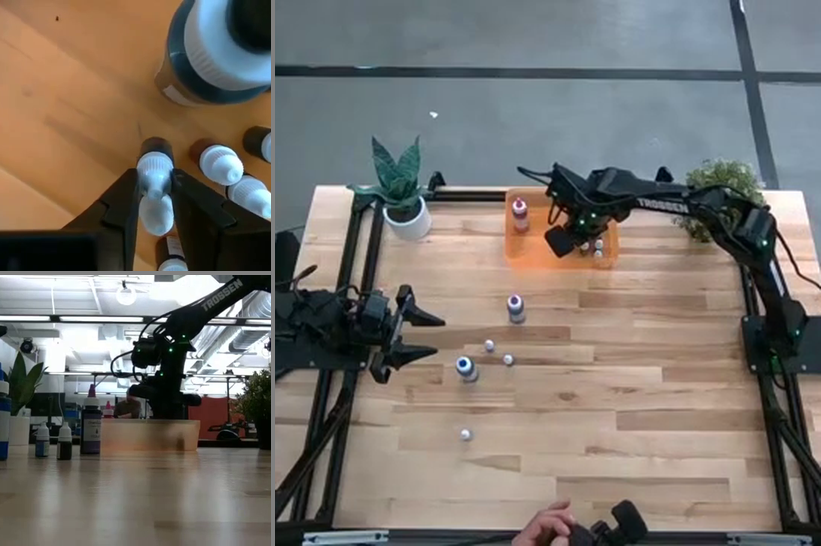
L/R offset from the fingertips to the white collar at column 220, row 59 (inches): right by 0.3
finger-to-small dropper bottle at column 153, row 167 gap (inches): 0.2
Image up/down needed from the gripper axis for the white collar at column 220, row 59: up
